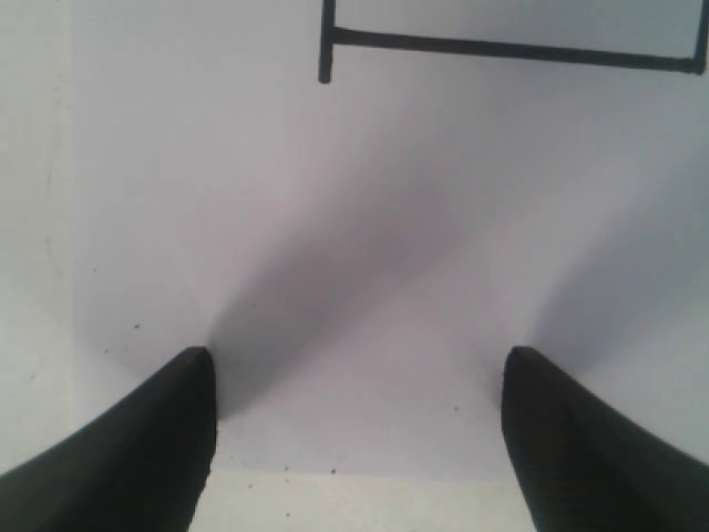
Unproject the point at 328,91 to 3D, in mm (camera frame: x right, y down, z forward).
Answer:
(-5, -32, 115)

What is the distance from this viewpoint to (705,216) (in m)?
0.120

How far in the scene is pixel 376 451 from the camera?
12.4 cm

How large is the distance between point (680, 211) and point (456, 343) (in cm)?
5.6

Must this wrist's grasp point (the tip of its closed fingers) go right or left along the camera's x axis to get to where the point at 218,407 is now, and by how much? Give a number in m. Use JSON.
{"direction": "left", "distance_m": 0.031}

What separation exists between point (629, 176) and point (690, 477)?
67 mm

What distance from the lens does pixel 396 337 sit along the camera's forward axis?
12.1 centimetres

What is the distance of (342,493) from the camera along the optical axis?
12.4 centimetres

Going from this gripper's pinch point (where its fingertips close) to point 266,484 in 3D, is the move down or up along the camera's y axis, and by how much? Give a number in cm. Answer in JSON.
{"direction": "down", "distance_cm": 2.3}

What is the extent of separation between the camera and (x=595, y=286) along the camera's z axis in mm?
121

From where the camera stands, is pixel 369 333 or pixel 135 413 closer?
pixel 135 413

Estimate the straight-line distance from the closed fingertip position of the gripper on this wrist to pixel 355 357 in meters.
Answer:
0.006

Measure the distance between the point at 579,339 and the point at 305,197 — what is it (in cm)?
6.8

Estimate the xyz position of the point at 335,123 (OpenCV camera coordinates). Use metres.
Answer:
(-0.004, -0.025, 0.116)

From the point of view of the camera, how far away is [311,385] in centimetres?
12.1

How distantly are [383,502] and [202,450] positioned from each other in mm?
44

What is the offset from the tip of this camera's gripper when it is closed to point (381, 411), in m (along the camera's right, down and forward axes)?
(0.005, 0.006, 0.003)

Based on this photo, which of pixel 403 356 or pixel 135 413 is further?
pixel 403 356

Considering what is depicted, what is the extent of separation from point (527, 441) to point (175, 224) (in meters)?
0.084

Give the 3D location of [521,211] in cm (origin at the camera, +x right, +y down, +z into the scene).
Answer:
(3.7, -0.7, 11.9)

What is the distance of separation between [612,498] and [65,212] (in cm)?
11.2

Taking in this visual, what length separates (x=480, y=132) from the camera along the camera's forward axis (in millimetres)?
117

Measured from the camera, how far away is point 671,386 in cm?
12.4

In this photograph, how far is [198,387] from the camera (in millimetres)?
106

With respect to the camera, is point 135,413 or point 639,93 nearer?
point 135,413
